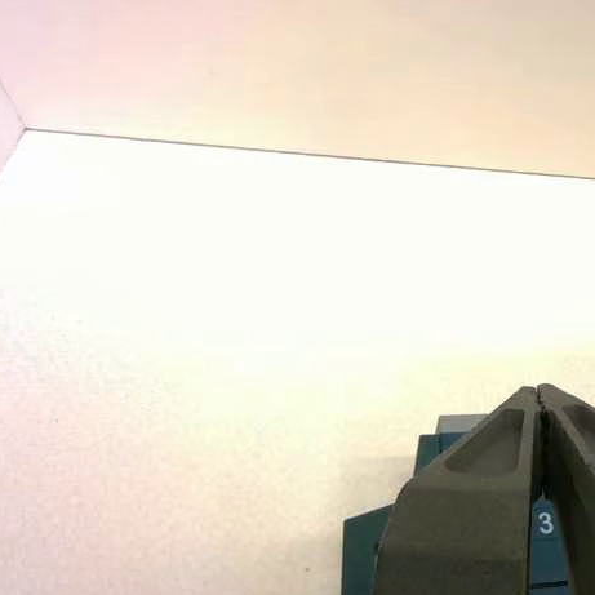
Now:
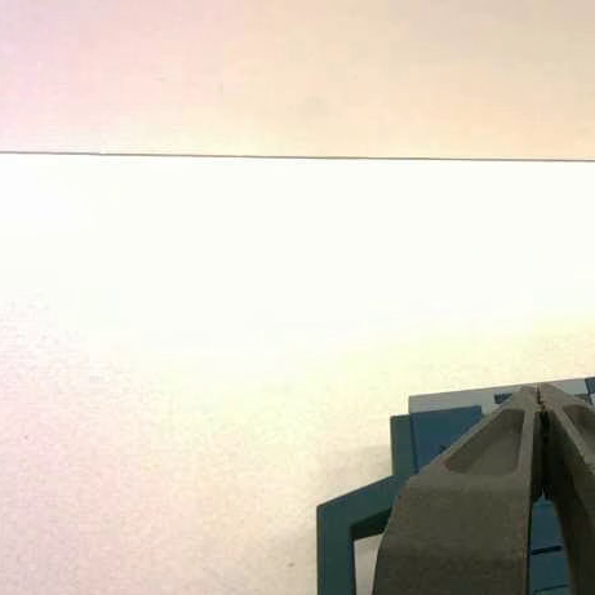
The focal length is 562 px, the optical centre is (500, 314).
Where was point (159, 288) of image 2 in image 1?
[193, 280]
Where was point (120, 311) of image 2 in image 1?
[154, 301]
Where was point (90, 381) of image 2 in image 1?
[121, 369]
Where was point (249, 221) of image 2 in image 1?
[285, 219]
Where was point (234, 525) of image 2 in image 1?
[253, 526]
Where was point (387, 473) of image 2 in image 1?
[406, 484]
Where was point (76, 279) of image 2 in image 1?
[113, 265]
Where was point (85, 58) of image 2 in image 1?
[139, 48]
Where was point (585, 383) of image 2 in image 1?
out of view
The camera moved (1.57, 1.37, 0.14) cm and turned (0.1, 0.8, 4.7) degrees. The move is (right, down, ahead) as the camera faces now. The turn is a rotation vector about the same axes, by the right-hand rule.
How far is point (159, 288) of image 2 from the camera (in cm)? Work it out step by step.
In image 1: (193, 280)
Lens distortion: small
With the camera's turn undone = (193, 280) rotated by (-0.1, -0.8, -4.7) degrees = (181, 307)
Shift in x = 181 - 159 = 22 px
Pixels from centre = 181 - 500 = -319 px
Depth = (focal length * move right - pixels from centre * move ahead) / shift = (562 * 1.57 - (-319) * 0.14) / 22 = (882.34 - (-44.66)) / 22 = 927 / 22 = 42.1 cm
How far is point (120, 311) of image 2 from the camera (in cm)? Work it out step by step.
In image 1: (154, 301)
Lens distortion: small
With the camera's turn undone = (154, 301) rotated by (-0.1, -0.8, -4.7) degrees = (143, 331)
Shift in x = 143 - 120 = 23 px
Pixels from centre = 143 - 500 = -357 px
Depth = (focal length * move right - pixels from centre * move ahead) / shift = (562 * 1.57 - (-357) * 0.14) / 23 = (882.34 - (-49.98)) / 23 = 932.32 / 23 = 40.5 cm
